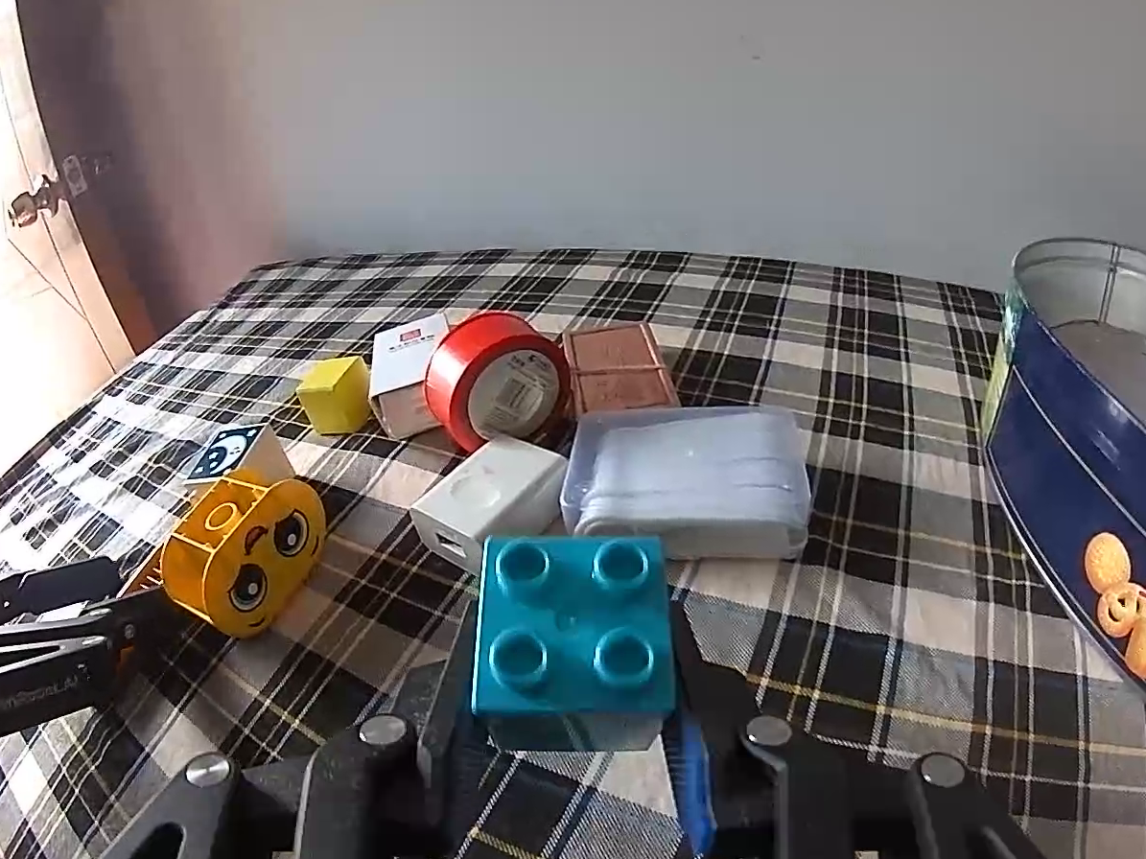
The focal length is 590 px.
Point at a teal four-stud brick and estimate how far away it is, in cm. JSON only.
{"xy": [573, 641], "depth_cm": 9.5}
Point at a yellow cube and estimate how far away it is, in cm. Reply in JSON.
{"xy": [336, 394], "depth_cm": 26.2}
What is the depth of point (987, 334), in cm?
26.3
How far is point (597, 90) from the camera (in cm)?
34.8
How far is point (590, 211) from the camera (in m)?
0.408
